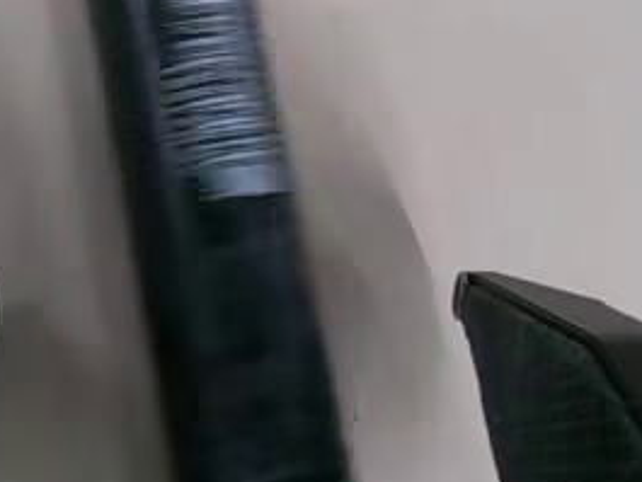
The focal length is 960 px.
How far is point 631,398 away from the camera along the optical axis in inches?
2.87

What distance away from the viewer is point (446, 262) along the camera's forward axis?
11.3cm

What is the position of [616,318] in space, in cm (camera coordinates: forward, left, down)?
(8.4, -2.4, 0.6)

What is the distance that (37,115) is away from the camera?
10.1 cm

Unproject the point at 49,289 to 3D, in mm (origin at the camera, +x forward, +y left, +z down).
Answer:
(100, 29, 5)

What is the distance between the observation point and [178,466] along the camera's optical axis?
0.095 meters

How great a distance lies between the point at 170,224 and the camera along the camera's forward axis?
3.73 inches

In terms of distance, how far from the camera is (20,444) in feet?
0.314

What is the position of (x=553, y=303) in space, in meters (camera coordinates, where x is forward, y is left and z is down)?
(0.090, -0.021, 0.006)

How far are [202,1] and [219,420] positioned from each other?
4.3cm

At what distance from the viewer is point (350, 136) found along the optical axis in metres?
0.112

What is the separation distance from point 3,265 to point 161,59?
0.027m

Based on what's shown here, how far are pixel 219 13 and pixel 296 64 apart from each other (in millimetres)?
16

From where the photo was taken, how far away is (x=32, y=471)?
3.75 inches

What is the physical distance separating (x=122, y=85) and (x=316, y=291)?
1.24 inches

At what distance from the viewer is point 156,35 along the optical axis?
0.097 m

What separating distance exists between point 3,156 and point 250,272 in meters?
0.030
